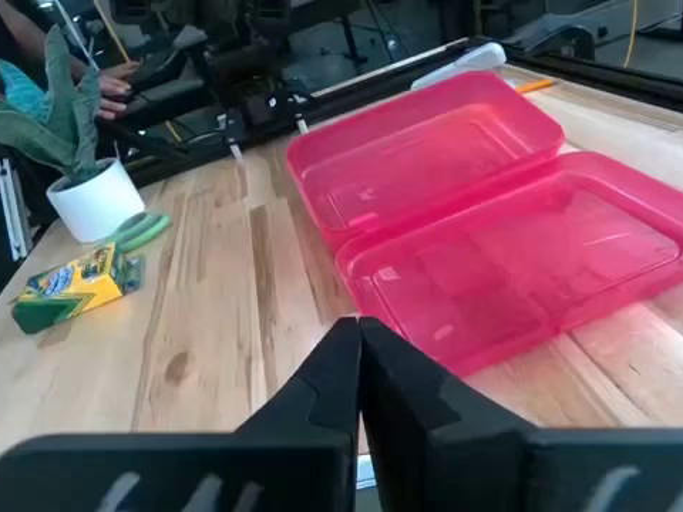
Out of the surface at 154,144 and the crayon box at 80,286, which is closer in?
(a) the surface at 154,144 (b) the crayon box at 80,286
(b) the crayon box at 80,286

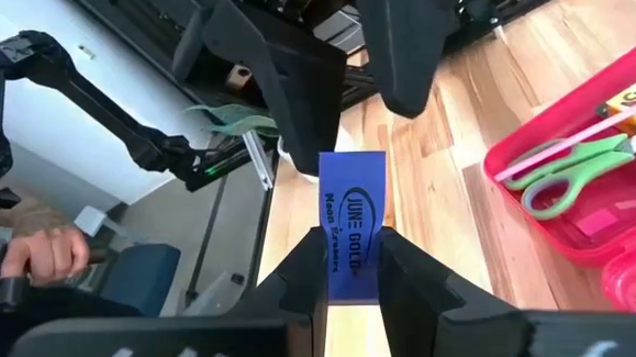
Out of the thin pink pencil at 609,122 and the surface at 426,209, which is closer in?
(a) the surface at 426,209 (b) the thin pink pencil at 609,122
(b) the thin pink pencil at 609,122

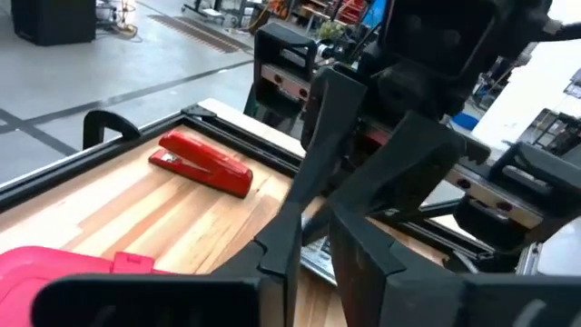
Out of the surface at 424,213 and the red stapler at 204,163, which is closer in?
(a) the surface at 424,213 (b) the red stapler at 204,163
(b) the red stapler at 204,163

